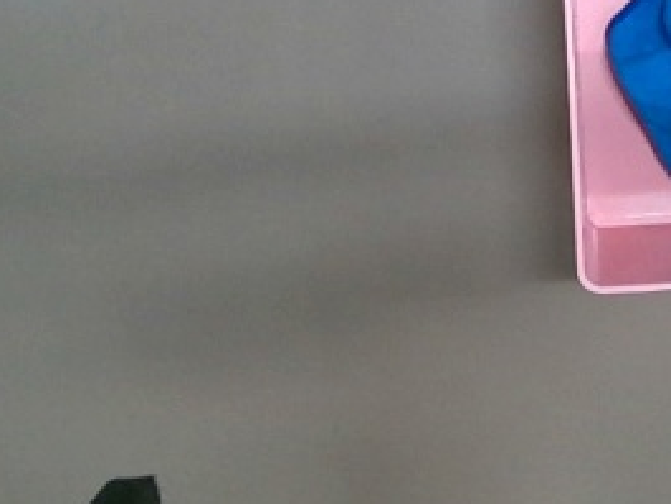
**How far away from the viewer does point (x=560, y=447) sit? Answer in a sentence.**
The distance between the lens and point (x=560, y=447) is 69.0 cm.

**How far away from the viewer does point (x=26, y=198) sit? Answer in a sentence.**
The distance between the lens and point (x=26, y=198) is 71.1 cm.

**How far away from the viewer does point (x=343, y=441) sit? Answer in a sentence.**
The distance between the lens and point (x=343, y=441) is 72.1 cm.

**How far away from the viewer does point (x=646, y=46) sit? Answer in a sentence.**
The distance between the lens and point (x=646, y=46) is 58.2 cm.

